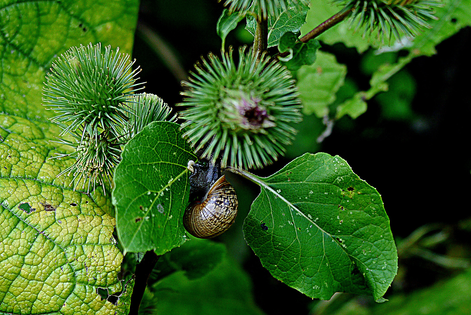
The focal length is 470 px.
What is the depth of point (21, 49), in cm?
19.9
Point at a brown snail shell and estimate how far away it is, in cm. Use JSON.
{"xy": [210, 204], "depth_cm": 14.0}
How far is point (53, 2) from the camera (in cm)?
20.3
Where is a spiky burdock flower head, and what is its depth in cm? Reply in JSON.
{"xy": [241, 109], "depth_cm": 12.7}
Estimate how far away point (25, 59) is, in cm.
19.9
